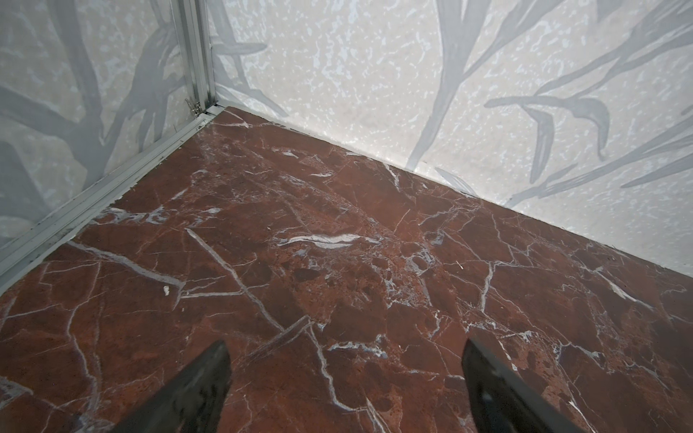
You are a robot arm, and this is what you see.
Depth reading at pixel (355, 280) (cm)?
Approximately 26.5 centimeters
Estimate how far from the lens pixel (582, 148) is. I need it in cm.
Approximately 38.4 centimeters
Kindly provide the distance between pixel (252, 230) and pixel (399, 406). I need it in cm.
Approximately 21.1 centimeters
